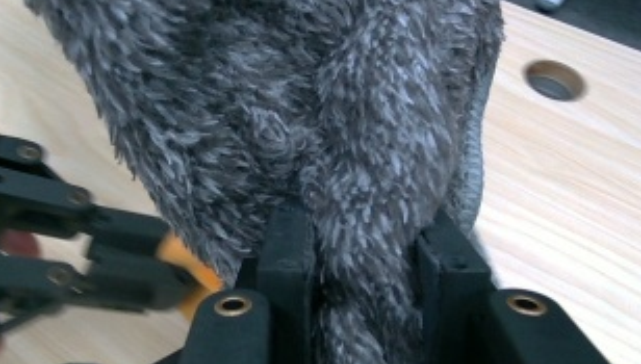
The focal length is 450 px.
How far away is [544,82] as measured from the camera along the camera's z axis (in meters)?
0.39

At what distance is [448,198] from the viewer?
10.2 centimetres

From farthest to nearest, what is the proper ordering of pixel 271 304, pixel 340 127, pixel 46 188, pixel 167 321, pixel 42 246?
pixel 42 246
pixel 167 321
pixel 46 188
pixel 340 127
pixel 271 304

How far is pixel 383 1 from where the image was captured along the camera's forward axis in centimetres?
9.6

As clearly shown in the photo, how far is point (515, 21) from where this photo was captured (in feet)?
1.38

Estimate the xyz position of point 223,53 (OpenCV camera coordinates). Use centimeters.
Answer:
(-2.1, -2.7, 9.7)

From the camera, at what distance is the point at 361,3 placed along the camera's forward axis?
0.10m

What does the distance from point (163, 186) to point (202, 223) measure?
0.01 metres

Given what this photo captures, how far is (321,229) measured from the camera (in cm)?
8.7

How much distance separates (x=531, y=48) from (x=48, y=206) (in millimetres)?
390

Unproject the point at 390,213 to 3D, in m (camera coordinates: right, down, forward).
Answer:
(0.013, 0.006, 0.085)

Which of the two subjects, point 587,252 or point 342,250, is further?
point 587,252

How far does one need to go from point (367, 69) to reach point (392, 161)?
0.02m

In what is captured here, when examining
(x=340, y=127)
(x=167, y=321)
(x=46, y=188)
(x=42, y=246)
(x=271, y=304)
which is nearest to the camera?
(x=271, y=304)

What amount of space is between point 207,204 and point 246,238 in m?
0.01

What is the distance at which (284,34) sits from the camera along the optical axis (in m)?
0.10

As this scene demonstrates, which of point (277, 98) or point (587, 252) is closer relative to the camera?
point (277, 98)

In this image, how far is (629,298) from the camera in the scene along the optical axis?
26.0 cm

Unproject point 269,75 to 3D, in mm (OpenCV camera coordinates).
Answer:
(-11, -23, 99)

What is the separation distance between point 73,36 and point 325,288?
0.07 m

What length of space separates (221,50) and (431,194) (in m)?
0.05

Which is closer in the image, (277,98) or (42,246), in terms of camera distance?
(277,98)

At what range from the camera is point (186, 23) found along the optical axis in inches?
3.59
